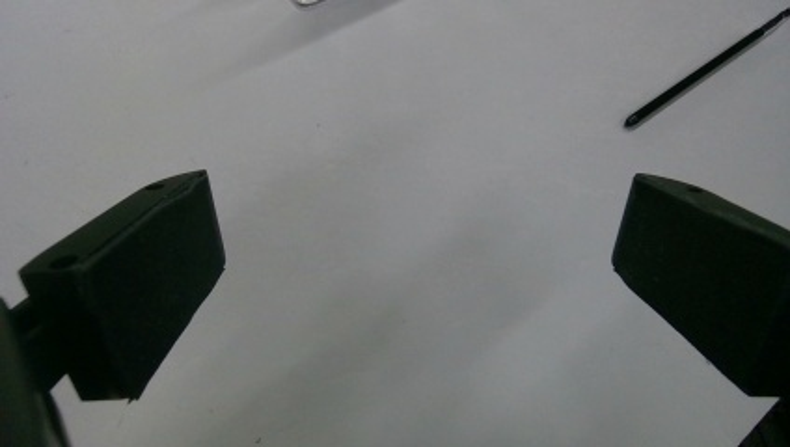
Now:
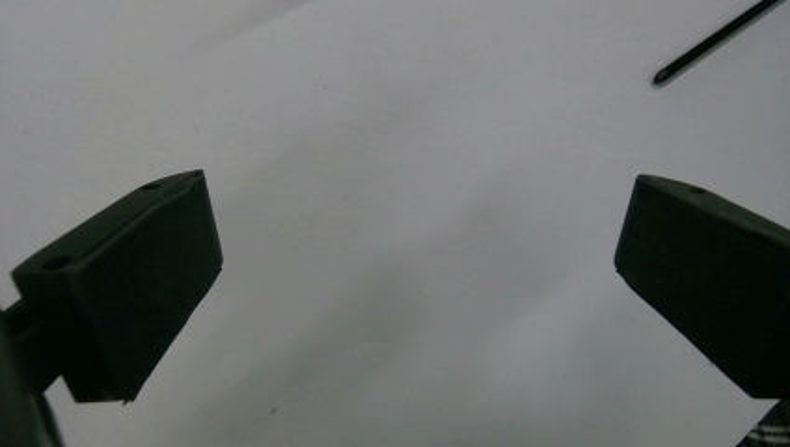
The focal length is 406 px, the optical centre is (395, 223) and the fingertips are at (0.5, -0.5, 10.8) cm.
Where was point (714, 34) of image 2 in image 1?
[681, 81]
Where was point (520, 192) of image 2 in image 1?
[502, 225]
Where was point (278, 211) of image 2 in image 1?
[270, 241]
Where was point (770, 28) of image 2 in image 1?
[731, 77]
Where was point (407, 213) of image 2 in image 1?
[393, 244]
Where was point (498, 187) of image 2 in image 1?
[481, 220]
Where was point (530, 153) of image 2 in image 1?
[510, 189]
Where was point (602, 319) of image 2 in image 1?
[586, 340]
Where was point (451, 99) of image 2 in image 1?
[437, 139]
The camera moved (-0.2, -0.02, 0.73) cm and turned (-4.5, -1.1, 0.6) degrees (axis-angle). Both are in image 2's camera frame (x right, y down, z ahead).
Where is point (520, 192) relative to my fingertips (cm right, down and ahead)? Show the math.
In image 1: (502, 225)
Lens distortion: small
Without the rotation = (502, 225) rotated by (4.5, 1.1, -0.6) degrees = (511, 192)
Shift in x = 511 - 520 = -9 px, too small to triangulate
Depth by eye ≈ 16.8 cm
Right of the camera = (x - centre x) · depth / focal length = (520 - 395) · 16.8 / 406 = 5.2 cm
Down from the camera = (y - centre y) · depth / focal length = (192 - 223) · 16.8 / 406 = -1.3 cm
Offset = (right, down, depth) - fingertips = (5.2, -1.3, 16.8) - (0.5, -0.5, 10.8) = (4.7, -0.8, 6.0) cm
Between the fingers? no
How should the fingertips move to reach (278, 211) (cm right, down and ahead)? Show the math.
In image 1: (270, 241)
Lens distortion: small
Without the rotation = (270, 241) rotated by (4.5, 1.1, -0.6) degrees = (279, 210)
Shift in x = 279 - 278 = 1 px, too small to triangulate
Depth by eye ≈ 16.7 cm
Right of the camera = (x - centre x) · depth / focal length = (278 - 395) · 16.7 / 406 = -4.8 cm
Down from the camera = (y - centre y) · depth / focal length = (211 - 223) · 16.7 / 406 = -0.5 cm
Offset = (right, down, depth) - fingertips = (-4.8, -0.5, 16.7) - (0.5, -0.5, 10.8) = (-5.3, 0.0, 5.9) cm
Between the fingers? no
